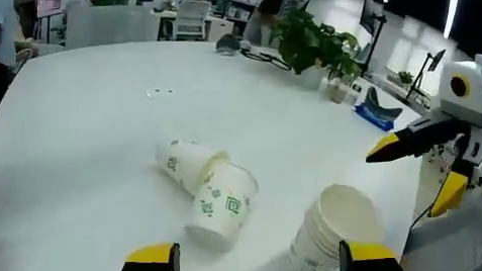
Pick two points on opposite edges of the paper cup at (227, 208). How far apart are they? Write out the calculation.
Real size ~ 5.8 cm
Edge pixels: (197, 194), (245, 217)
Size in the image = sqrt((245 - 197)**2 + (217 - 194)**2) = 53 px
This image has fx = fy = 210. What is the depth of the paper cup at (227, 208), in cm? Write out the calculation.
Depth = focal length * real size / size in the image = 210 * 5.8 / 53 = 23.0 cm
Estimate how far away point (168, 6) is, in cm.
273.0
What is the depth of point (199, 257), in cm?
20.9
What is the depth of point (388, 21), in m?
4.043
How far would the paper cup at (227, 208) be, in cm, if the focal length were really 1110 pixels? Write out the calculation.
Depth = focal length * real size / size in the image = 1110 * 5.8 / 53 = 121.5 cm
